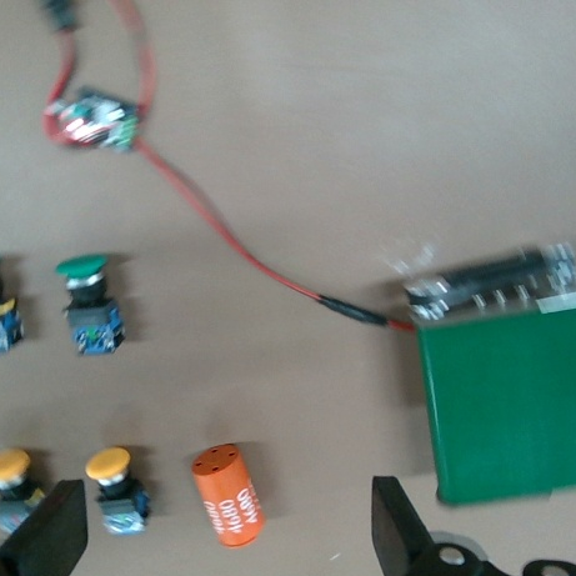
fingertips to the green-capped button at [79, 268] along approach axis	22 cm
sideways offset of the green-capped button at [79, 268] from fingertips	Left by 13 cm
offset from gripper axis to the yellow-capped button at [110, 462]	Left by 13 cm / down by 10 cm
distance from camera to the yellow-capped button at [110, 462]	44 cm
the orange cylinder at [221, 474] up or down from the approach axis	Down
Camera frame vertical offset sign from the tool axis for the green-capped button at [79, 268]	Up
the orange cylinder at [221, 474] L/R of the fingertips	Left
